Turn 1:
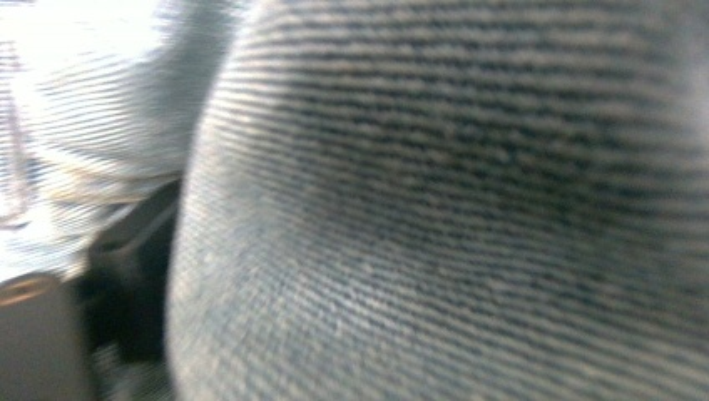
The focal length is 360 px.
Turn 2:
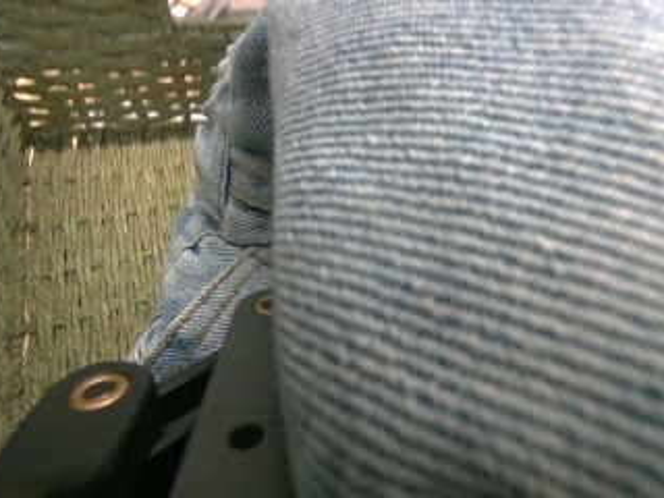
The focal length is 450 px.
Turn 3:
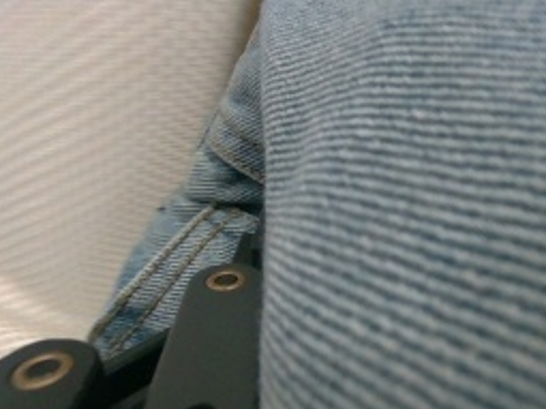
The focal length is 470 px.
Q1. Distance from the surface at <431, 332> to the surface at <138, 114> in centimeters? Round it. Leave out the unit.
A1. 16

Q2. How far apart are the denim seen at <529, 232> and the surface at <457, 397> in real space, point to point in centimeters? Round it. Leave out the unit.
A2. 2

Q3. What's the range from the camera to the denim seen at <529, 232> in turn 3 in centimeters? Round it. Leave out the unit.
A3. 5

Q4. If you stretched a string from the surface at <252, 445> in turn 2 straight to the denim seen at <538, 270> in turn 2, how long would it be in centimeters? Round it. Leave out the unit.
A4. 5

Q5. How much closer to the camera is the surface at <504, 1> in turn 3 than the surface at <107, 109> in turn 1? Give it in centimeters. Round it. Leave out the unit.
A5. 4

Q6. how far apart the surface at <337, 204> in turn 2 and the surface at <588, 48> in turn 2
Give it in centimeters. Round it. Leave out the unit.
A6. 4

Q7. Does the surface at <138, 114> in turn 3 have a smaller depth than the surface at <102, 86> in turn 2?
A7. Yes

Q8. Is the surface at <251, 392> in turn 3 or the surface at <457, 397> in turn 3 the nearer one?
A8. surface at <457, 397> in turn 3

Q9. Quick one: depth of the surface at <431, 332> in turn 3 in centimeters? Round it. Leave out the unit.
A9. 5

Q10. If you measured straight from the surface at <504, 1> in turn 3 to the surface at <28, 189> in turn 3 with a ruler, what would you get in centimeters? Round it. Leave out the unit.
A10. 18

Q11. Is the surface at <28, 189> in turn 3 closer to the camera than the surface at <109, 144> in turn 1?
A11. No

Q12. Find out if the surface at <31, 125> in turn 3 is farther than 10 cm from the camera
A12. Yes

